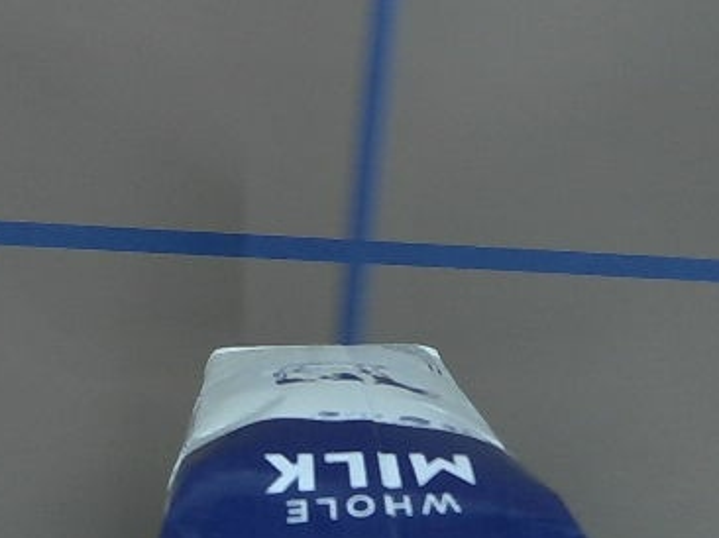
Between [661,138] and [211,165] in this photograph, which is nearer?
[211,165]

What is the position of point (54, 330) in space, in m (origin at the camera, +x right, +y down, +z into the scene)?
(-0.128, 0.026, 0.379)

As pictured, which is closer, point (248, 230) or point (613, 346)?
point (248, 230)

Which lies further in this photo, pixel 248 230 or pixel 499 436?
pixel 499 436

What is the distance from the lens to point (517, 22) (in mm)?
395

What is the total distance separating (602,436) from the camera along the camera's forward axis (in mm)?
420

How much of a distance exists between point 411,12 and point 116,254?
162mm

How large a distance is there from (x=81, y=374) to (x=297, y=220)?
0.365 feet

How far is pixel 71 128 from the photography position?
0.371m

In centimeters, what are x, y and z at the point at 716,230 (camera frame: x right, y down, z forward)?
(16.0, -1.8, 41.8)

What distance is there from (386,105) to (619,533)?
0.721 ft

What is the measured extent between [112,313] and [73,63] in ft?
0.345

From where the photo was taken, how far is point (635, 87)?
406mm

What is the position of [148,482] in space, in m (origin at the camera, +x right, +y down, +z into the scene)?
(-0.090, 0.090, 0.391)

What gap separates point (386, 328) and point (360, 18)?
0.134 metres

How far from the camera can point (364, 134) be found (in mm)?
390

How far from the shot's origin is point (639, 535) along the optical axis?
428mm

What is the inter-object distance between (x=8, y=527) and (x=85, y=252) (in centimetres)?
12.0

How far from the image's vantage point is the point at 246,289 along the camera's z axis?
1.277ft

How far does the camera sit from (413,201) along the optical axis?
0.396 meters

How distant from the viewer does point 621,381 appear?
0.419 meters
